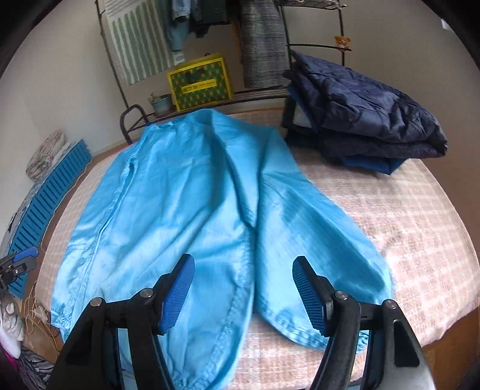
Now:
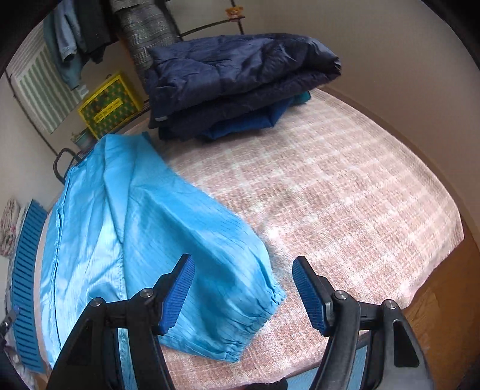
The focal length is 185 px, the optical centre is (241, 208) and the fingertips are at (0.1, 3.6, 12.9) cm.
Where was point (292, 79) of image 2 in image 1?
[417, 145]
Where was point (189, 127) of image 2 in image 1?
[341, 147]
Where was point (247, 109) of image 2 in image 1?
[384, 155]
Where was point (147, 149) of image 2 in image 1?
[280, 144]
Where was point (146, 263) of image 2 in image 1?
[288, 257]
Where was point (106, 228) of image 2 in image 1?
[229, 204]
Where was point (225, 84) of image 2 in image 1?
[383, 131]
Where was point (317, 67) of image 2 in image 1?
[431, 142]
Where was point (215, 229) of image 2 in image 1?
[365, 244]
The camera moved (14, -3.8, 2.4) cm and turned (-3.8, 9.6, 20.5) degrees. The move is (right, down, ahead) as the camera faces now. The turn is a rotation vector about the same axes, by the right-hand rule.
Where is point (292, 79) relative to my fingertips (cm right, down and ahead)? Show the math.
In image 1: (417, 145)
Lens distortion: too large to triangulate
Estimated depth ≈ 19.4 cm
Right of the camera ≈ 6.9 cm
Down from the camera ≈ -17.1 cm
Offset = (right, down, depth) − fingertips = (6.9, -17.1, 19.4) − (0.1, 3.6, 12.9) = (6.8, -20.7, 6.5) cm
Between the fingers? no
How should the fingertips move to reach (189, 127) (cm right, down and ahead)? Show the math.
In image 1: (341, 147)
Lens distortion: too large to triangulate
Estimated depth ≈ 23.7 cm
Right of the camera ≈ -7.4 cm
Down from the camera ≈ -11.4 cm
Offset = (right, down, depth) − fingertips = (-7.4, -11.4, 23.7) − (0.1, 3.6, 12.9) = (-7.5, -15.0, 10.8) cm
Between the fingers? no
